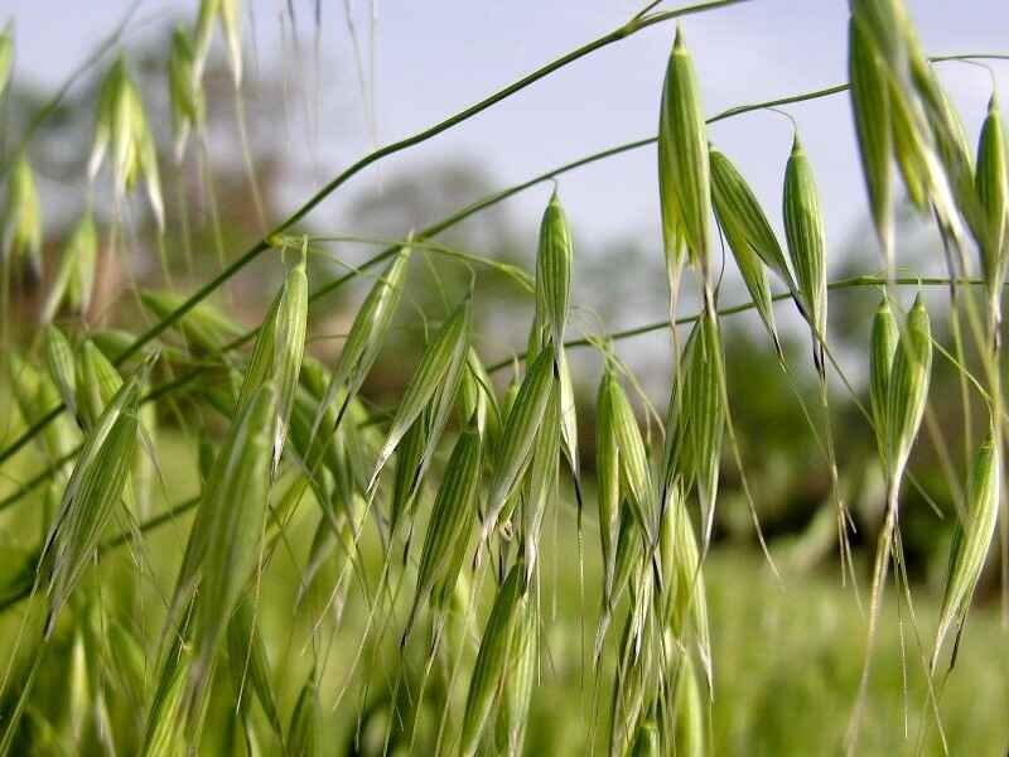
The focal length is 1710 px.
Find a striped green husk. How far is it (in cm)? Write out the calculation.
Position in the image: (230, 533)
Endpoints: (189, 712), (262, 386)
Size in the image = √((262 - 189)² + (712 - 386)²) = 334 px
Real size ≈ 2.5 cm
Distance = focal length × real size / size in the image = 1710 × 2.5 / 334 = 12.8 cm
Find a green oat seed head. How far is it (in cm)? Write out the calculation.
Position in the image: (90, 497)
Endpoints: (44, 633), (145, 369)
Size in the image = √((145 - 44)² + (633 - 369)²) = 283 px
Real size ≈ 2.4 cm
Distance = focal length × real size / size in the image = 1710 × 2.4 / 283 = 14.5 cm
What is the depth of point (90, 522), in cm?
14.5
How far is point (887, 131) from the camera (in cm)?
12.2
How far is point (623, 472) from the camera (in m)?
0.160
